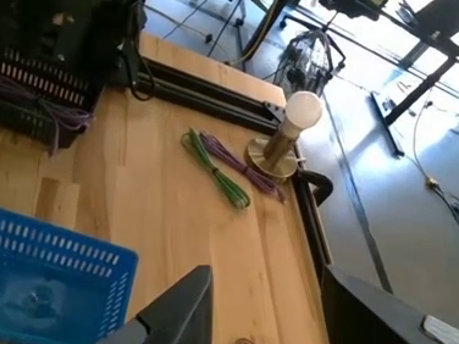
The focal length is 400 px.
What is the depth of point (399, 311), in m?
0.076
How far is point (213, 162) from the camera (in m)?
0.636
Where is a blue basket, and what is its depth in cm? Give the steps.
Location: (34, 286)
Opposite edges: (15, 341), (52, 226)
Apparent size = √((52 - 15)² + (341 - 226)²) = 121 px
Real size ≈ 11.4 cm
Depth = focal length · real size / apparent size = 400 · 11.4 / 121 = 37.7 cm
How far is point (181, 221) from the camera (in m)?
0.554
